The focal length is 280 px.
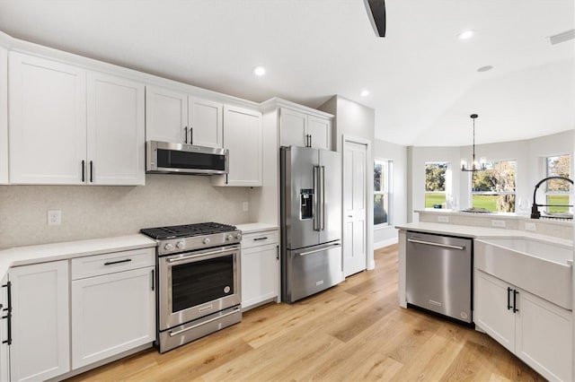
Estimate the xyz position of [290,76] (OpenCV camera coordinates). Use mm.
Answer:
(39, -1411, 3438)

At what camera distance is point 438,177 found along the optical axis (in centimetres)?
712

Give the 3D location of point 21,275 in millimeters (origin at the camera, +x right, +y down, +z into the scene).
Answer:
(-1715, 547, 1797)

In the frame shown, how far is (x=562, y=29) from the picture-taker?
119 inches

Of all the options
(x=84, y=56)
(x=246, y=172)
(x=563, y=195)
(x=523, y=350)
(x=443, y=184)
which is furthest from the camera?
(x=443, y=184)

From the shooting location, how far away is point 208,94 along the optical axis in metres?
3.02

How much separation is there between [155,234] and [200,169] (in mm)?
758

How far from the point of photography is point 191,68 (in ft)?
9.68

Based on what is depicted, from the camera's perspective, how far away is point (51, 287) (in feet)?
6.24

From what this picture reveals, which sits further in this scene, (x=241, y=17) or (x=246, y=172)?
(x=246, y=172)

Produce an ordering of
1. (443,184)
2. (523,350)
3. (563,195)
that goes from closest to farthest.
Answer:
(523,350), (563,195), (443,184)

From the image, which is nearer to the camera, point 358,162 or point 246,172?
point 246,172

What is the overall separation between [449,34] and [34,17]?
12.1ft

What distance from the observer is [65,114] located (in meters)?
2.19

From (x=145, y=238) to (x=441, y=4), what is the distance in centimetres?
337

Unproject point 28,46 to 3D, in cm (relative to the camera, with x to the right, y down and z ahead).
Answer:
(-188, -105, 202)

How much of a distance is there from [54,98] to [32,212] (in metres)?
0.96

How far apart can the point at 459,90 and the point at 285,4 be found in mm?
3728

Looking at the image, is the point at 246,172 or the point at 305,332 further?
the point at 246,172

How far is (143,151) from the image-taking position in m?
2.59

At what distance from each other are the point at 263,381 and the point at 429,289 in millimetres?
1923

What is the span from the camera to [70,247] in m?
2.18

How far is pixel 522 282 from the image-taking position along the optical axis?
205 centimetres
